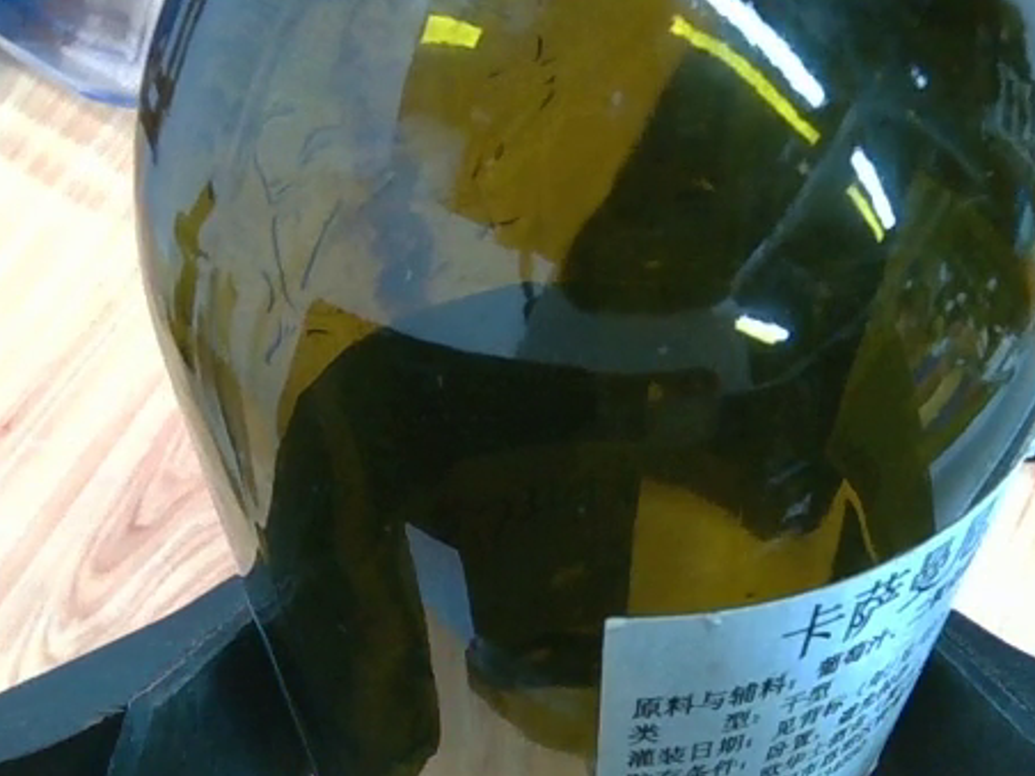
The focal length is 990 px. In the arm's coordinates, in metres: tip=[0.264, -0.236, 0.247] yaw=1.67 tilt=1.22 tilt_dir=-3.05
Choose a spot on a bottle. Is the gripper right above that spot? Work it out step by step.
Bottle: pixel (621, 236)
Where the gripper would land: (596, 574)
Offset right in the image: about -0.001 m
Offset up in the image: about -0.004 m
Image right, in the arm's axes = (cos(yaw), sin(yaw)) = (cos(1.67), sin(1.67)) = (-0.099, 0.995)
Image up, in the arm's axes = (-sin(yaw), cos(yaw)) = (-0.995, -0.099)
Move = offset right * image right + offset up * image up = -0.001 * (-0.099, 0.995) + (-0.004) * (-0.995, -0.099) = (0.004, -0.001) m
Target = tip + move = (0.264, -0.236) + (0.004, -0.001) = (0.268, -0.237) m
Length of the move = sqrt(0.004^2 + (-0.001)^2) = 0.004 m
Lined up (within 0.02 m)? 0.004 < 0.02, so yes
